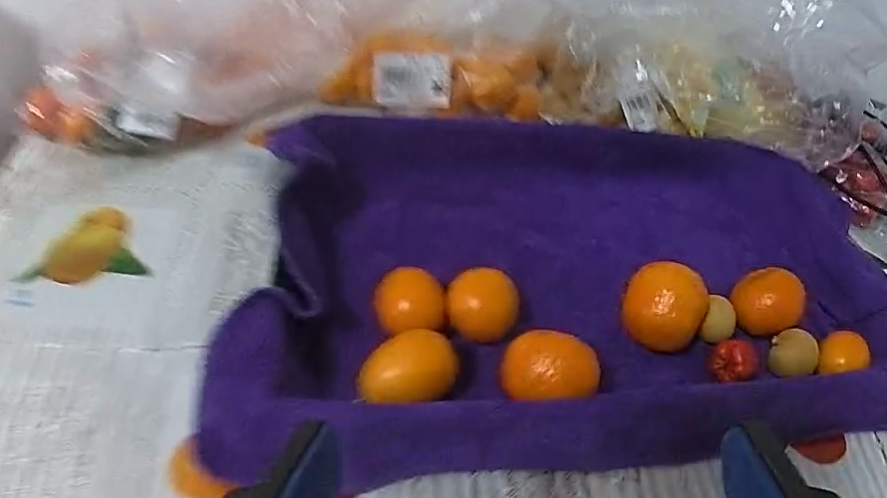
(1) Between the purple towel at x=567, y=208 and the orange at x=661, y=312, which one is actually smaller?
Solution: the orange
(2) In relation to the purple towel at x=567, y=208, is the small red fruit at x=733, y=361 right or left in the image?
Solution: right
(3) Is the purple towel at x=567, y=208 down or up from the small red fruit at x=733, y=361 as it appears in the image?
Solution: up
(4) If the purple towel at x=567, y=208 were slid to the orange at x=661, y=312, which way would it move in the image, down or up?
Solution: down
